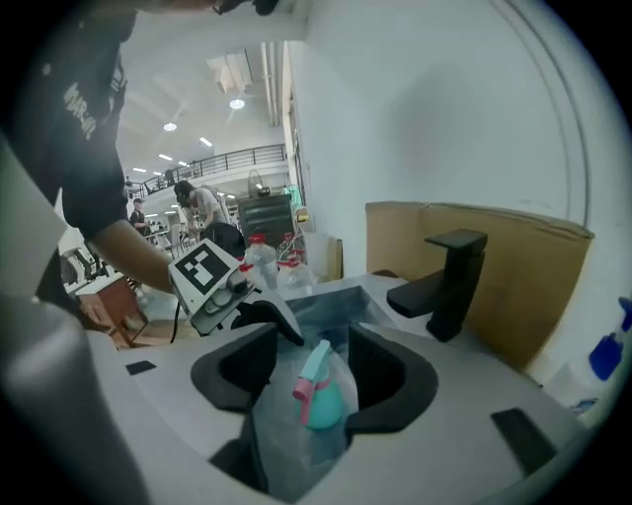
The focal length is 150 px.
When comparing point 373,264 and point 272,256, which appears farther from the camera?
point 272,256

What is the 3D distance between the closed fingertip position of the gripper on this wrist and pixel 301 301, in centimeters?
27.7

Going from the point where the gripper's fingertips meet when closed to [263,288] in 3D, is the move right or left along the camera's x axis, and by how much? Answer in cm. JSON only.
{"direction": "left", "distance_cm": 7.9}

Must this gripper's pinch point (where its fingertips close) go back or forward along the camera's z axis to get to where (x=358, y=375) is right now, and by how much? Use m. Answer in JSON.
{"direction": "back", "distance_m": 0.029}

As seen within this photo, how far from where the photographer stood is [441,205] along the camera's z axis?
25.4 centimetres

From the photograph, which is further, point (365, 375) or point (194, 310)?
point (194, 310)

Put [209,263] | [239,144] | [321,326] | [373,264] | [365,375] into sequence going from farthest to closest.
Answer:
[239,144], [373,264], [321,326], [209,263], [365,375]

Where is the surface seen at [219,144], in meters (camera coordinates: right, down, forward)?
(-3.665, -4.084, 4.432)

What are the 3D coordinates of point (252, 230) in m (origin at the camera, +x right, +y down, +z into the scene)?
(-0.581, -0.185, 1.317)

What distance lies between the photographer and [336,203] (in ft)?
3.21

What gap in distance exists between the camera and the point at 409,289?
0.511ft

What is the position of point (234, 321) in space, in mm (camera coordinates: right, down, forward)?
(-112, 100, 182)

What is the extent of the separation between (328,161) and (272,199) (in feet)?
1.99

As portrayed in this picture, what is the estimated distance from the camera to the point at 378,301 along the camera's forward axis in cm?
31.4

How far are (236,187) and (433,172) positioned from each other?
21.568 ft

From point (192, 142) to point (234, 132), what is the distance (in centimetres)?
191.3

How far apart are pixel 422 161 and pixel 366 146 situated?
28.1cm

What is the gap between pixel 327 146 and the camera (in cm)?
92.2

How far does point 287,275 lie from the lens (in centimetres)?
90.8

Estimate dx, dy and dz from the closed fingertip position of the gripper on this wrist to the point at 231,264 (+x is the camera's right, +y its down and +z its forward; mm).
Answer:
(-111, -32, 88)

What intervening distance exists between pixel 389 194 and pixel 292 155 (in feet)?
17.54

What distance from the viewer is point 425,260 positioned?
0.32 meters

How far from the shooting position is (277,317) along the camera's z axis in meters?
0.22

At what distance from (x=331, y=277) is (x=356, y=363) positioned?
1110 millimetres

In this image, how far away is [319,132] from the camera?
3.383 feet

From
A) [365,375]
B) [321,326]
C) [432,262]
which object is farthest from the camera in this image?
[321,326]

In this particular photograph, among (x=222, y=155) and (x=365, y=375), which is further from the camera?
(x=222, y=155)
